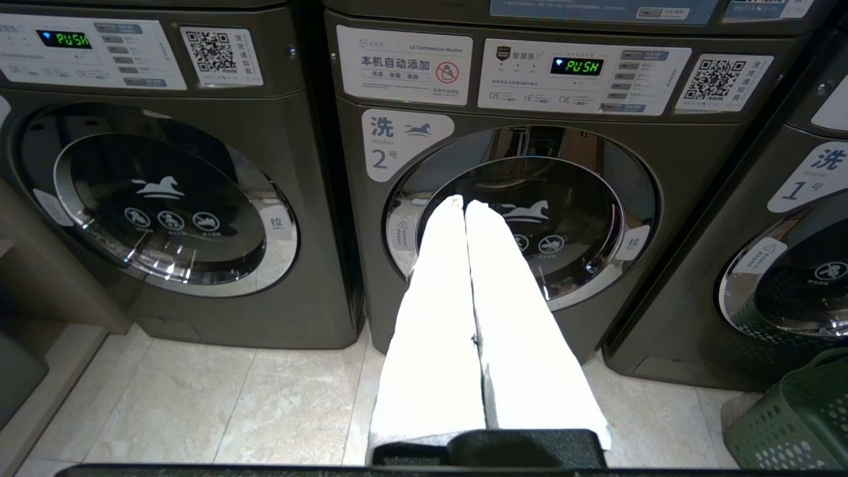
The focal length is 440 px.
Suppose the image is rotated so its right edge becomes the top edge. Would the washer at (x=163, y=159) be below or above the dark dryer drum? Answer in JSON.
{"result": "below"}
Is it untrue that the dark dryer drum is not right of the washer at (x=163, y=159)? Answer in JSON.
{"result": "yes"}
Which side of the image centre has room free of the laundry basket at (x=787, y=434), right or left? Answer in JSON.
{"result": "left"}
